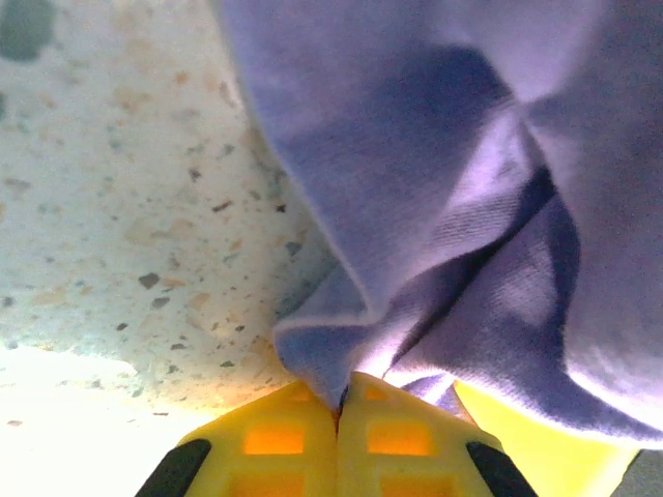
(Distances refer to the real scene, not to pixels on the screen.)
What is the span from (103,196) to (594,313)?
0.067 metres

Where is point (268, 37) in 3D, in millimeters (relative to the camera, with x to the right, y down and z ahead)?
(-6, -20, 38)

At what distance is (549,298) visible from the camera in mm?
71

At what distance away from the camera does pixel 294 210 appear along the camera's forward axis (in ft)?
0.179

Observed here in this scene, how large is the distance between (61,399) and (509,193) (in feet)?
0.252

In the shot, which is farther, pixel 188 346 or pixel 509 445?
pixel 509 445

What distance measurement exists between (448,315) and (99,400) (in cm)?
6.4

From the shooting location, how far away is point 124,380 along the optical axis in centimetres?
6.1

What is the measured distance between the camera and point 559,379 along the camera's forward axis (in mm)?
71

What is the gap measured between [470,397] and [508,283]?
37 mm

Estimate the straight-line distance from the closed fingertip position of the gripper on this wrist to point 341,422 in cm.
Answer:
2.6

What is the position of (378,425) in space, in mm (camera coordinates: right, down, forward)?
(8, 30, 69)

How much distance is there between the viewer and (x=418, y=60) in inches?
1.86

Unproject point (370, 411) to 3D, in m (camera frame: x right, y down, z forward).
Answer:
(0.007, 0.029, 0.071)

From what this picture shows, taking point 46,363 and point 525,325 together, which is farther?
point 525,325

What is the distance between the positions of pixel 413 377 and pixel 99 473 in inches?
2.57

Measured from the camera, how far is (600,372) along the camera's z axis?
0.062 metres

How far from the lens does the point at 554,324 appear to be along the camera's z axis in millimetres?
71

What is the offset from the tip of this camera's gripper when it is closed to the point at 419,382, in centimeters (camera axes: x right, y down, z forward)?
(1.9, -0.3, -0.1)

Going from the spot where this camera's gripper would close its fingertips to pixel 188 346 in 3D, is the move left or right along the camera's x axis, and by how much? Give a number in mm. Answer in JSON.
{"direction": "left", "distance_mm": 24}

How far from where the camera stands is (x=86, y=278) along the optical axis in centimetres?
4.6

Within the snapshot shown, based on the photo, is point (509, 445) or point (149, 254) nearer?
point (149, 254)

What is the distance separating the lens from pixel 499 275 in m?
0.075
